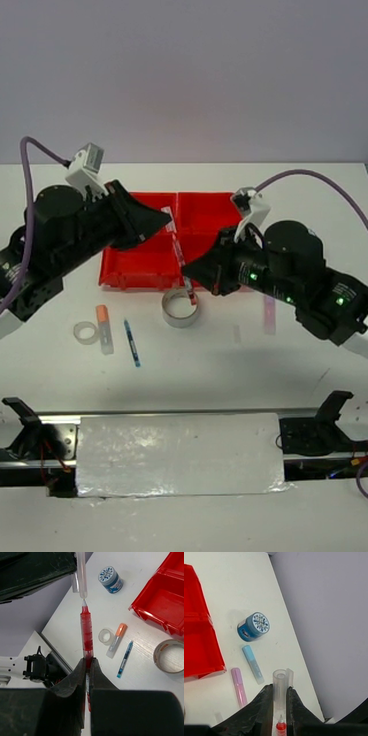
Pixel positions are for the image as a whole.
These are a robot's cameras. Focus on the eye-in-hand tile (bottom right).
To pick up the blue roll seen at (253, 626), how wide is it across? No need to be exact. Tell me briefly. My estimate is 60 millimetres.
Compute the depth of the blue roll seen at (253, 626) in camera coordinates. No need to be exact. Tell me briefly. About 563 millimetres from the camera.
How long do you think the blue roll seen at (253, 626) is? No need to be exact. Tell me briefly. 95 millimetres end to end.
